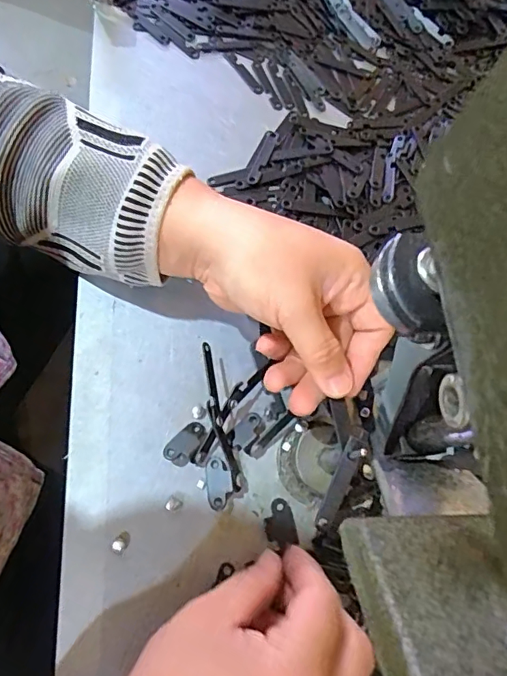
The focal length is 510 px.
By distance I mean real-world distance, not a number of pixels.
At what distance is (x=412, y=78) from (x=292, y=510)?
353 millimetres

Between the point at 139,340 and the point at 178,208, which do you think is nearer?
the point at 178,208

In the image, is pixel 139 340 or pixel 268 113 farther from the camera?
pixel 268 113

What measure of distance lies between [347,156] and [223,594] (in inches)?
11.82

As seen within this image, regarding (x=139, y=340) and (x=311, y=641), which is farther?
(x=139, y=340)

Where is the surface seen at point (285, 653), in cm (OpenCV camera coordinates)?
(1.0, 12.0, 20.7)

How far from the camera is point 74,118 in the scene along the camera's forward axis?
289 millimetres

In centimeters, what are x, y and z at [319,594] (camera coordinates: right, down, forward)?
(2.7, 11.1, 23.6)

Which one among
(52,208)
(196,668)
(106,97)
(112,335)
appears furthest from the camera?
(106,97)

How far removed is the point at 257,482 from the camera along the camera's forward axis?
31.1 cm

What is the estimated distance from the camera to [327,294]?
27.1cm

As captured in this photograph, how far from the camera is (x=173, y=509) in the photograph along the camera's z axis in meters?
0.299

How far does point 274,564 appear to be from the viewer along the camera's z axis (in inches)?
10.66

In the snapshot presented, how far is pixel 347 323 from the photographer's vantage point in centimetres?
29.2

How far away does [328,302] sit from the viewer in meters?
0.279

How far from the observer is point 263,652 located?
20.7 centimetres

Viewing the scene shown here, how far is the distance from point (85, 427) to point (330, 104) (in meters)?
0.310

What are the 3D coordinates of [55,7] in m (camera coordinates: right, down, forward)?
(-0.593, -0.989, 1.388)

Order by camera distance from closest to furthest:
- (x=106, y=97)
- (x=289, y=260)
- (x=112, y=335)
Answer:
(x=289, y=260)
(x=112, y=335)
(x=106, y=97)

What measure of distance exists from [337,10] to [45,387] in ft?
1.685

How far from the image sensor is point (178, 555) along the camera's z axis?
29.2cm

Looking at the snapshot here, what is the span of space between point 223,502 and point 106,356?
0.115 metres

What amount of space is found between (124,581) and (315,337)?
0.560 ft
